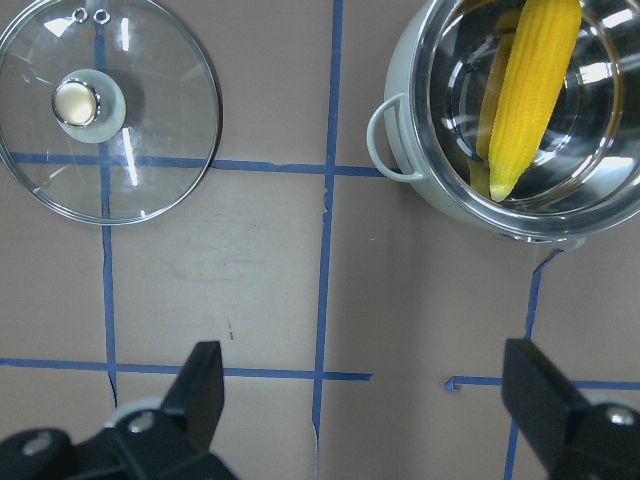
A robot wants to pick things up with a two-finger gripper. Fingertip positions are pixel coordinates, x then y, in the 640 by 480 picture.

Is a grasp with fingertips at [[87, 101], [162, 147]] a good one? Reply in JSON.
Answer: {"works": false, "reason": "finger_hits_object"}

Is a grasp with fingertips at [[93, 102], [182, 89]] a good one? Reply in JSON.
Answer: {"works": false, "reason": "finger_hits_object"}

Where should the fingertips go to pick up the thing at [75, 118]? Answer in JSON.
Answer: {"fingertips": [[50, 81], [127, 126]]}

